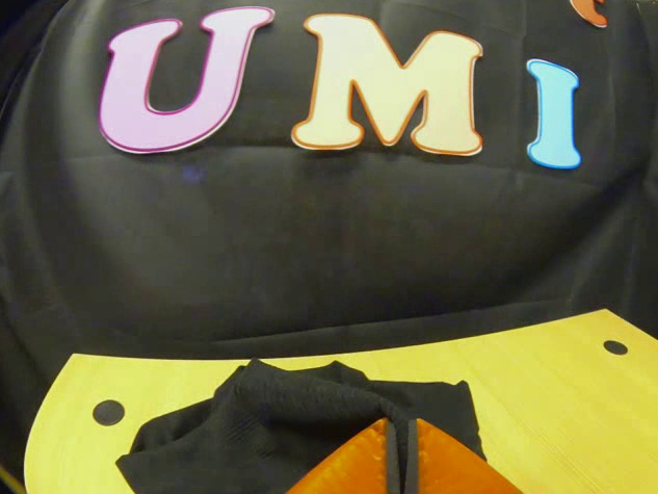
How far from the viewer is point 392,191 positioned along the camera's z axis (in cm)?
54.6

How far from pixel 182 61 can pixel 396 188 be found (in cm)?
45.2

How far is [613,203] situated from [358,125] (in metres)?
0.705

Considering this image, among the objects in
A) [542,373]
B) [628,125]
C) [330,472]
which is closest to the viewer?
[330,472]

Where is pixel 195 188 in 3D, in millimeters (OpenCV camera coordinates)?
(-214, -103, 485)

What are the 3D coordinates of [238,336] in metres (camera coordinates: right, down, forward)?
(-0.172, 0.179, 0.568)

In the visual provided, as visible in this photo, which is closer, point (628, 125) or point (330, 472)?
point (330, 472)

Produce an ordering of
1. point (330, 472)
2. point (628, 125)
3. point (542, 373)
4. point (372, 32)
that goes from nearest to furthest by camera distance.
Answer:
point (330, 472) < point (542, 373) < point (372, 32) < point (628, 125)

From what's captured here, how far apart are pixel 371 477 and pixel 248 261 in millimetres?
479

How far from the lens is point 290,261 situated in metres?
0.548

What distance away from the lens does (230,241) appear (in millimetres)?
519

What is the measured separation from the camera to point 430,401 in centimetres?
36.1

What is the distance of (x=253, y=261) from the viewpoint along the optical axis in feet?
1.757

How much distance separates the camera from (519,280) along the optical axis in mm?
646

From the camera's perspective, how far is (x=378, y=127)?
51.0 centimetres

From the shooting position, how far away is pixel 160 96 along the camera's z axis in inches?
16.82

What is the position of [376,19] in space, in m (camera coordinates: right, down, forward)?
(0.049, -0.455, 0.445)

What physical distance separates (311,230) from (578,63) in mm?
751

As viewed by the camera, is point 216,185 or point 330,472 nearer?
point 330,472

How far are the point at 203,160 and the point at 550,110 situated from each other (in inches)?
26.64

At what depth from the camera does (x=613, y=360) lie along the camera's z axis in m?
0.360

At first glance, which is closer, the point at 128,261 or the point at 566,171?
the point at 128,261

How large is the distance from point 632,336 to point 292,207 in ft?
2.270
